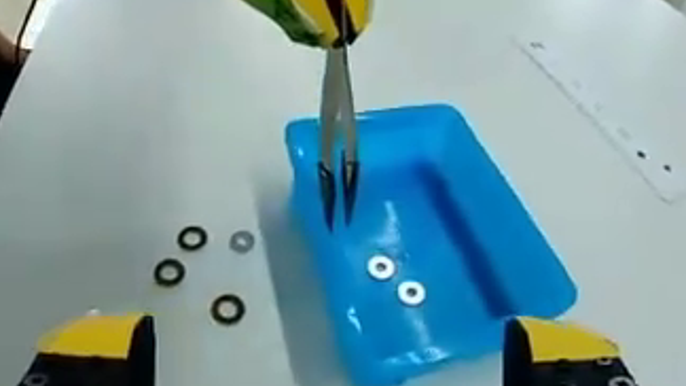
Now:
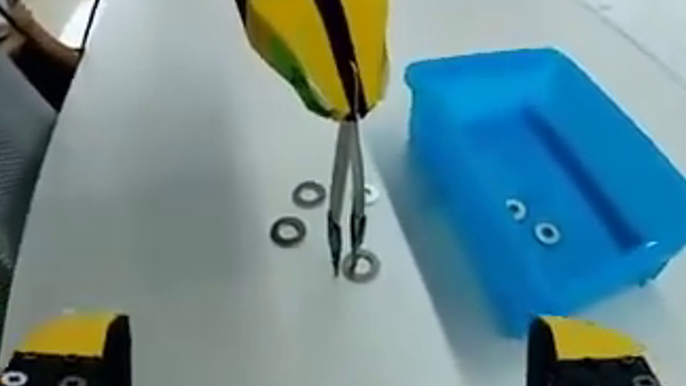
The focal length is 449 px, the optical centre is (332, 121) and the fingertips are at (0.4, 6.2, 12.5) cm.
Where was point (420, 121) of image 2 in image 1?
[298, 180]
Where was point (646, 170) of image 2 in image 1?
[520, 239]
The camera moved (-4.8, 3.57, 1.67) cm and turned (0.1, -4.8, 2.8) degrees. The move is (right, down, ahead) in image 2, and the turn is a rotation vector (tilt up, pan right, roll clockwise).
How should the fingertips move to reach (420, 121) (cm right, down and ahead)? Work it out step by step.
Same point in image 1: (298, 180)
Lens distortion: small
With the camera's turn undone = (298, 180) rotated by (-0.1, 4.8, -2.8) degrees = (339, 181)
Disparity in x = 339 - 420 = -81 px
Pixels from centre = 339 - 332 = 7 px
Depth = (focal length * move right - pixels from centre * move ahead) / disparity = (449 * (-4.8) - 7 * 1.67) / (-81) = (-2155.2 - 11.69) / (-81) = -2166.89 / (-81) = 26.8 cm
Right of the camera = (x - centre x) * depth / focal length = (420 - 332) * 26.8 / 449 = 5.3 cm
Down from the camera = (y - centre y) * depth / focal length = (121 - 121) * 26.8 / 449 = 0.0 cm
From the fingertips = (right, down, depth) - fingertips = (5.3, 0.0, 26.8) - (0.4, 6.2, 12.5) = (4.9, -6.2, 14.3) cm
If I closed now, would that point be between the fingertips? no
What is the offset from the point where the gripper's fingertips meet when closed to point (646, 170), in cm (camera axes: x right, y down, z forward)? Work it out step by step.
Same point in image 1: (520, 239)
Lens distortion: too large to triangulate
Depth by eye ≈ 21.1 cm
Right of the camera ≈ 18.0 cm
Down from the camera ≈ 2.8 cm
From the fingertips = (right, down, depth) - fingertips = (18.0, 2.8, 21.1) - (0.4, 6.2, 12.5) = (17.6, -3.4, 8.6) cm
If I closed now, would that point be between the fingertips? no
